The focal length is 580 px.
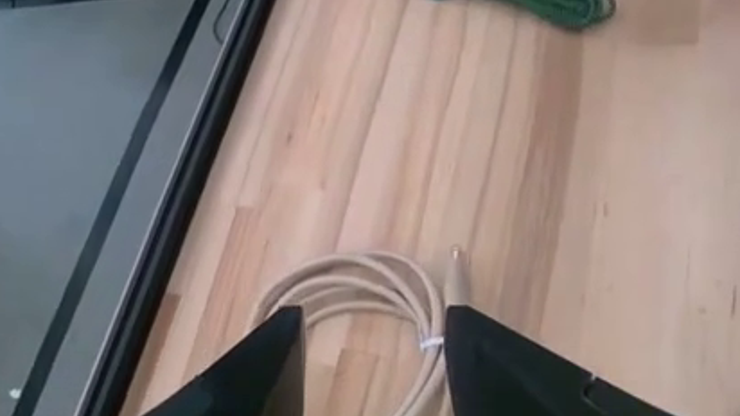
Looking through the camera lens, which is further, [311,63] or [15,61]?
[15,61]

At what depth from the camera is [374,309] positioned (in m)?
0.38

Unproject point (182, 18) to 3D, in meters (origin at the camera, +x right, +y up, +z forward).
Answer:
(-0.662, 0.664, 2.022)

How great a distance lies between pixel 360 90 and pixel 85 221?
5.054ft

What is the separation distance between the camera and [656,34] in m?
0.40

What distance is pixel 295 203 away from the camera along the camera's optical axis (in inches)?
17.13

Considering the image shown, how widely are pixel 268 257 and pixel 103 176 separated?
62.18 inches

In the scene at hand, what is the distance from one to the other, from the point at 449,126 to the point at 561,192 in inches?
3.67

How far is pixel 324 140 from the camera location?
1.492ft

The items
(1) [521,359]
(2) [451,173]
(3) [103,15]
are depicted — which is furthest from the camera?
(3) [103,15]

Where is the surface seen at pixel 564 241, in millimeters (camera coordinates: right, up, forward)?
(117, -20, 360)

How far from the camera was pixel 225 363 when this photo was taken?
79 mm

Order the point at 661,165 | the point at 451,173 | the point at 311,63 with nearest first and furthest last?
the point at 661,165 < the point at 451,173 < the point at 311,63

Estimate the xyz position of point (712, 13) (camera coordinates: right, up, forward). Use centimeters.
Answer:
(22.1, 12.6, 39.9)

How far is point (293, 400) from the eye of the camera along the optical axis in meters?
0.09

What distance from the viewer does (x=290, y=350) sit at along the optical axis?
84 millimetres

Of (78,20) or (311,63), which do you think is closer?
(311,63)

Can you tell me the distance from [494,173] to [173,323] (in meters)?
0.26

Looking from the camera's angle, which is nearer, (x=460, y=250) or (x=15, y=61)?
(x=460, y=250)

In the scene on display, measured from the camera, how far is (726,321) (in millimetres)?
314

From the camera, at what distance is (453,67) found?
0.45 m

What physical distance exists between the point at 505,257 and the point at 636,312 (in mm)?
79

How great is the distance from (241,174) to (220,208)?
3.3 centimetres
